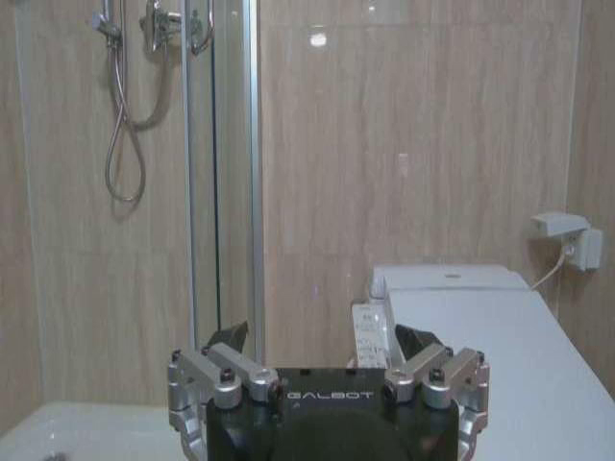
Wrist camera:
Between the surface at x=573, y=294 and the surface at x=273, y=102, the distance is 115cm.
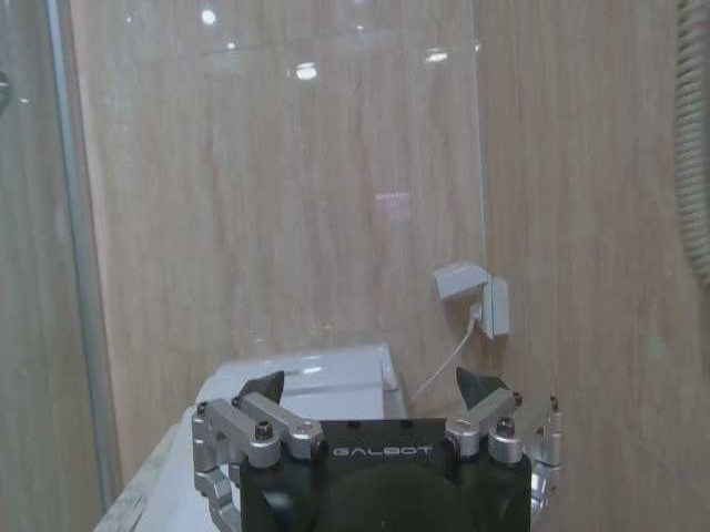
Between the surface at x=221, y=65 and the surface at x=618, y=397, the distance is 102cm.
